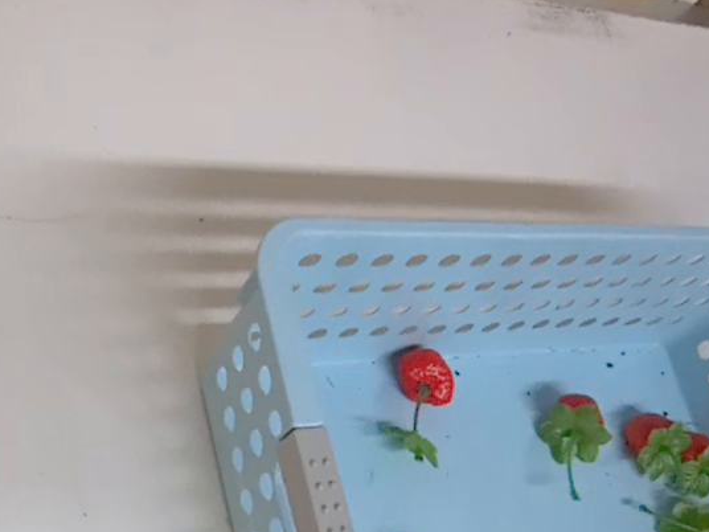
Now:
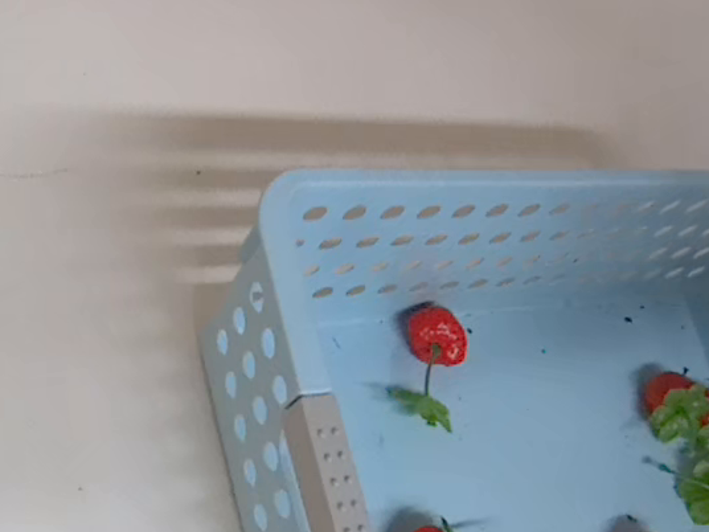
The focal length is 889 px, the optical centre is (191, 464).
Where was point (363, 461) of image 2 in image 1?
[353, 491]
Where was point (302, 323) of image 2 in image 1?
[297, 361]
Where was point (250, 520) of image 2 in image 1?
out of view
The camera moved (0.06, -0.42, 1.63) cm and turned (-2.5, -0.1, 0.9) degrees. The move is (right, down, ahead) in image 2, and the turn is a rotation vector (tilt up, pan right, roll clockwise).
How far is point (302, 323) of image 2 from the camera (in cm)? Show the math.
In image 1: (297, 361)
Lens distortion: small, but non-square pixels can throw off triangulation
Estimated depth ~ 24.6 cm
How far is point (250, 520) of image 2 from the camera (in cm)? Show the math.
In image 1: out of view, so can't triangulate
Estimated depth ~ 30.5 cm
